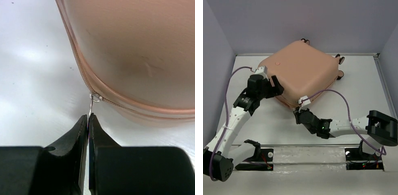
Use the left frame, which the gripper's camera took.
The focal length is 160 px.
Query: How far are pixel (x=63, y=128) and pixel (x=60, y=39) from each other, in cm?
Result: I'd say 18.6 cm.
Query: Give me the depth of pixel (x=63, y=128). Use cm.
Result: Its depth is about 25.5 cm.
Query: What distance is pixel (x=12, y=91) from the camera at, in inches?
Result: Around 11.8 in.
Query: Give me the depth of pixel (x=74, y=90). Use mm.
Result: It's 277 mm away.
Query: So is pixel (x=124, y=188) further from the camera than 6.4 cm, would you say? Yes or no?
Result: no
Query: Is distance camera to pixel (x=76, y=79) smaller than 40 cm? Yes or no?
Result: yes
